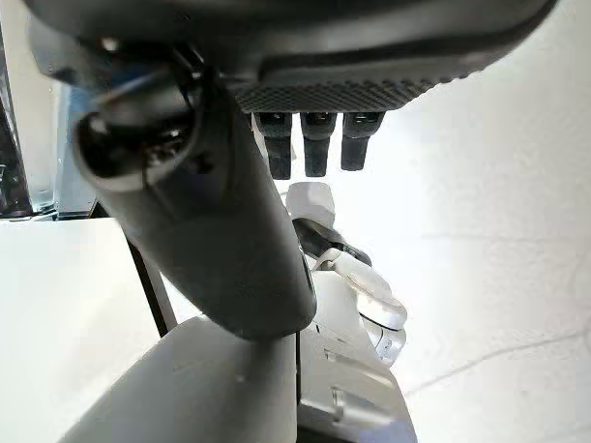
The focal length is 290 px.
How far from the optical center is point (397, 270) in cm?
54.8

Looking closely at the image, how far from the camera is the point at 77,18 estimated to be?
43 millimetres

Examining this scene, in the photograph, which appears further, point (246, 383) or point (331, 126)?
point (331, 126)

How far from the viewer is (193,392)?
7.5 cm

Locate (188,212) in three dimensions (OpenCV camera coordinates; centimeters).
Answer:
(-1.9, -0.2, 5.1)

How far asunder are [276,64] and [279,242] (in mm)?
35

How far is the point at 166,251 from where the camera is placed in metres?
0.055

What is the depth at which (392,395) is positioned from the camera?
0.107m

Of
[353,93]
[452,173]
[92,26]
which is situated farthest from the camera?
[452,173]

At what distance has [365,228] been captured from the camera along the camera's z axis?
0.548 metres

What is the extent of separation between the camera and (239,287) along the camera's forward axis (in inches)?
2.57

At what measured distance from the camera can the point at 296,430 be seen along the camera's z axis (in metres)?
0.081

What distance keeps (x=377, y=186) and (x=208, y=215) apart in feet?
1.662

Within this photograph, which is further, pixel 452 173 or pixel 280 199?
pixel 452 173

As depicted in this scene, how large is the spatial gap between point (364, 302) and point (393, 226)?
0.286m

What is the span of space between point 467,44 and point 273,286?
0.060m

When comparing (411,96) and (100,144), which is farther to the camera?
(411,96)

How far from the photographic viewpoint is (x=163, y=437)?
6.3 centimetres

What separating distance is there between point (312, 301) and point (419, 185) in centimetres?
47.5

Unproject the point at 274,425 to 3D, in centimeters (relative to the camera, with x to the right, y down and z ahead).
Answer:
(-0.5, 5.2, 7.4)

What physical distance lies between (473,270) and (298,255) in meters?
0.539

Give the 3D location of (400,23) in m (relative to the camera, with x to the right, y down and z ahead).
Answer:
(0.016, -0.030, 0.045)

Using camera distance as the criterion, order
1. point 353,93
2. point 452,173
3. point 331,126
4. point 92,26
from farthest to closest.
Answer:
point 452,173
point 331,126
point 353,93
point 92,26
